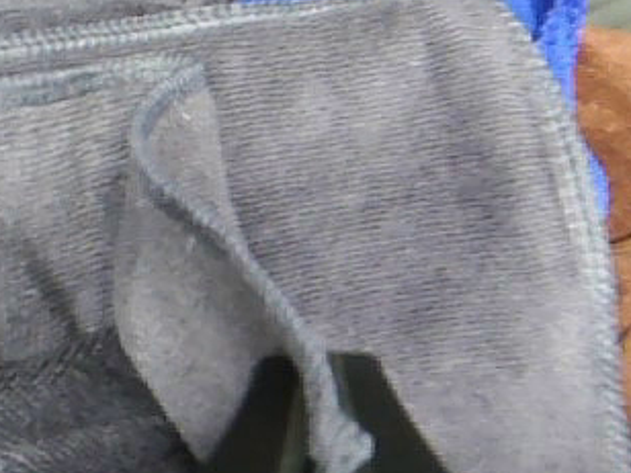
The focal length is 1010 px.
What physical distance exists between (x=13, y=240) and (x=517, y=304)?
10.2cm

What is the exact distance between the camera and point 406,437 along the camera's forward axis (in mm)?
97

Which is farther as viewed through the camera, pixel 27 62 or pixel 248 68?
pixel 248 68

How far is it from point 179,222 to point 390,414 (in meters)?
0.063

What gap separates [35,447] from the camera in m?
0.163

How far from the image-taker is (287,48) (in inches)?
8.16

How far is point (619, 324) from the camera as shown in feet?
0.774

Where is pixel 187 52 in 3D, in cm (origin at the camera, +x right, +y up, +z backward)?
(-2.6, 3.7, -20.0)

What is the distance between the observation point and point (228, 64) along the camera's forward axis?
20.4 centimetres

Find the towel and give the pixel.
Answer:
[357,148]

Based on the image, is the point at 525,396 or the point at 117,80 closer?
the point at 117,80

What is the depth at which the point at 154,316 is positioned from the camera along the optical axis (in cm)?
16.2

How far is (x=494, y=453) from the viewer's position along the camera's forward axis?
0.721 ft

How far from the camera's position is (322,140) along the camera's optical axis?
211mm

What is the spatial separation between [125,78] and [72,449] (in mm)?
66

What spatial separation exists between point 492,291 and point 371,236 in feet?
0.090

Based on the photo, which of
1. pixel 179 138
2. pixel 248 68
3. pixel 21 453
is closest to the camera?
pixel 21 453

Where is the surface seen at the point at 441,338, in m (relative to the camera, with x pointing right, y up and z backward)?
(0.027, -0.021, -0.215)
